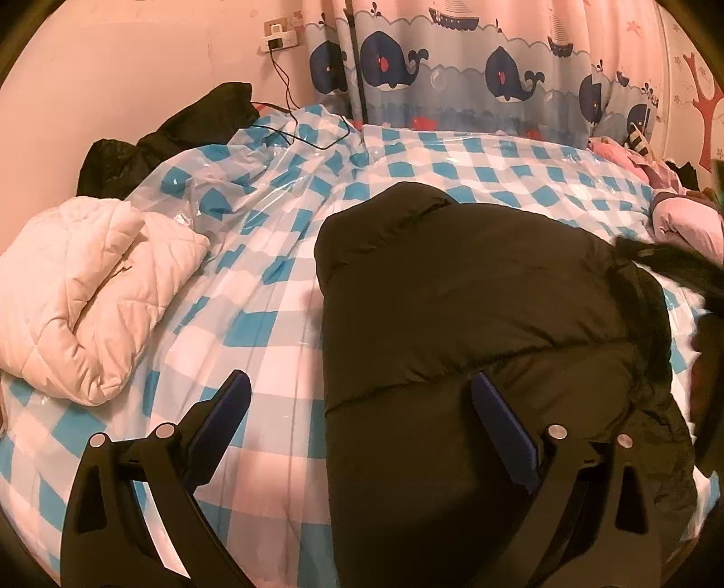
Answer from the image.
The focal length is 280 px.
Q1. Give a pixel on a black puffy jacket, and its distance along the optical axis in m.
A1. (475, 326), 0.138 meters

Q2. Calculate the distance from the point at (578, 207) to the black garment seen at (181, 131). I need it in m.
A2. around 0.883 meters

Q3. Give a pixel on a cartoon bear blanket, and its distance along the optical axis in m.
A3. not visible

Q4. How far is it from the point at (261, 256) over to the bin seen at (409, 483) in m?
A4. bin not found

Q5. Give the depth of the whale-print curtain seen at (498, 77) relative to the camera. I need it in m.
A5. around 0.682 meters

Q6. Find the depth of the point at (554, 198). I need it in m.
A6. around 0.486 meters

